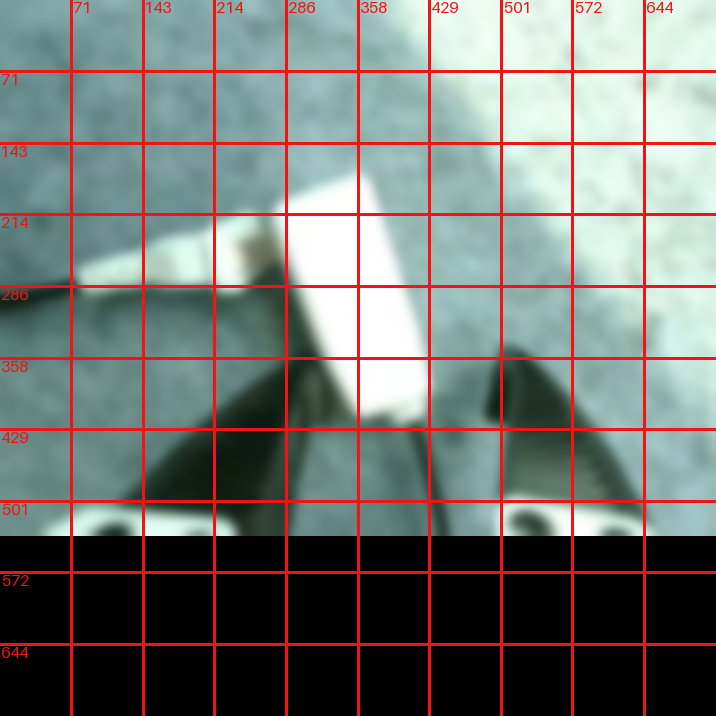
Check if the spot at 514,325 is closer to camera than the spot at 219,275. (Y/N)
N.
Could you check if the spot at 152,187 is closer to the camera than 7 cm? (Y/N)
N.
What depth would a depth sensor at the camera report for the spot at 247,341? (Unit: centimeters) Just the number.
12.9
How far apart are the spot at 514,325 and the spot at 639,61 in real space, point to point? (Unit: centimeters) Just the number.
6.9
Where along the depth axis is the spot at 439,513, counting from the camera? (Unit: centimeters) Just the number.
13.0
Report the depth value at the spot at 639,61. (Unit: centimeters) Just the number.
11.7
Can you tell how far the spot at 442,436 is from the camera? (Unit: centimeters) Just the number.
13.5
